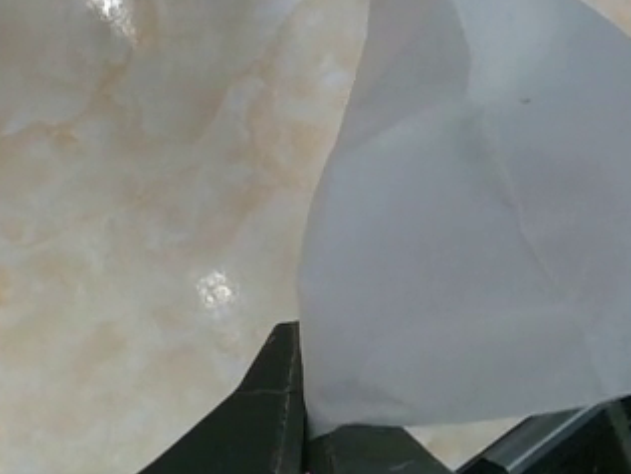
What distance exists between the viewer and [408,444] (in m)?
0.091

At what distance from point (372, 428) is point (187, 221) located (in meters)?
0.231

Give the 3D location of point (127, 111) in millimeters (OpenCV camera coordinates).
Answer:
(-71, -47, 296)

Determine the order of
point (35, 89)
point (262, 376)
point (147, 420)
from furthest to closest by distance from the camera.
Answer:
point (147, 420), point (35, 89), point (262, 376)

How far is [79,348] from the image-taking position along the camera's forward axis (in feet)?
0.998

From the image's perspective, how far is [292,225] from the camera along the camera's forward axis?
1.126ft

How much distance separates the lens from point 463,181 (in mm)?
118

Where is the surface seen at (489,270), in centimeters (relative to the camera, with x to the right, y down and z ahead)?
(2.4, 0.5, 11.0)

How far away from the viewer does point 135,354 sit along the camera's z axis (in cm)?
31.7

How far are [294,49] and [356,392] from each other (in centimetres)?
24.5

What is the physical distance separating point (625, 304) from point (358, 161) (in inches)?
1.76

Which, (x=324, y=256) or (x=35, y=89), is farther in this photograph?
(x=35, y=89)

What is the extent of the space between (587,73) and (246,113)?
0.210 metres

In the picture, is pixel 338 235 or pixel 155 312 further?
pixel 155 312

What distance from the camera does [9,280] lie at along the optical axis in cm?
28.5

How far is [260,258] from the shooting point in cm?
33.9

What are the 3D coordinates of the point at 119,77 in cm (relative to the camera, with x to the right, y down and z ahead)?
(-7.3, -5.9, 29.1)

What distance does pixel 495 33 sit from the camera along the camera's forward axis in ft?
0.415

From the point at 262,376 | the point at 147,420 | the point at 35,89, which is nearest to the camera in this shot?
the point at 262,376

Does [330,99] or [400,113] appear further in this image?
[330,99]

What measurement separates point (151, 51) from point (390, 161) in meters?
0.197

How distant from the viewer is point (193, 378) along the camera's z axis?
334mm

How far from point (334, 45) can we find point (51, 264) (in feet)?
0.485
